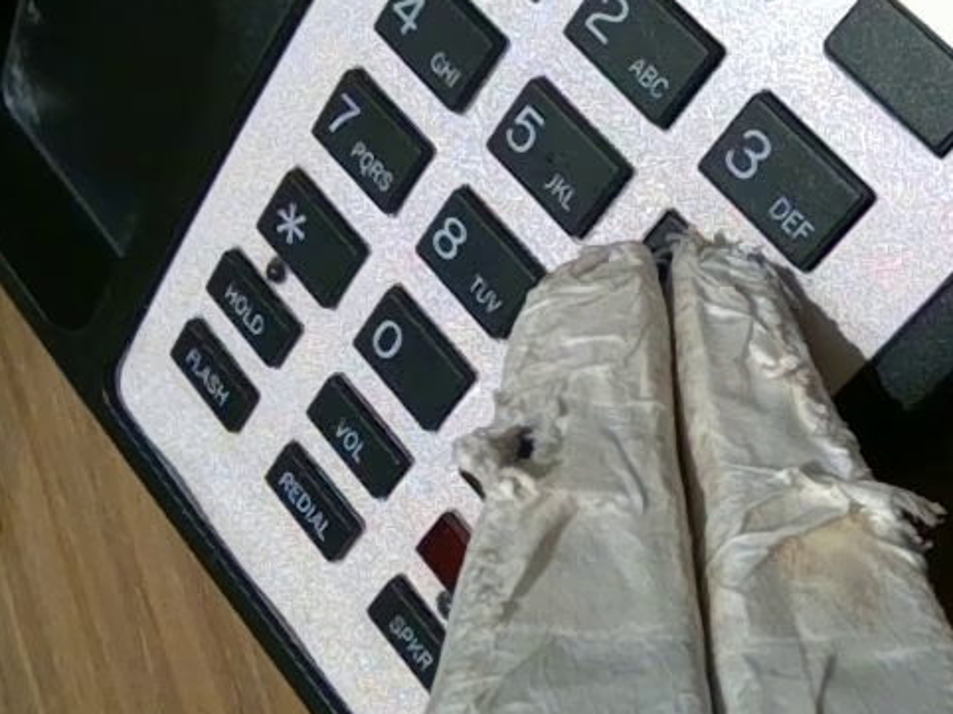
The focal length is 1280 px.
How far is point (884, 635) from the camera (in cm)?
8.1
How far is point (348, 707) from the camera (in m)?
0.165
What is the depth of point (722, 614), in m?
0.084
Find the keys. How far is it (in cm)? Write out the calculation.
Pixel: (548, 149)
Opposite edges: (510, 110), (607, 207)
Span in pixels = √((607 − 510)² + (207 − 110)²) = 137 px
True span ≈ 1.5 cm
Depth = focal length × true span ÷ span in pixels = 1280 × 1.5 ÷ 137 = 14.0 cm
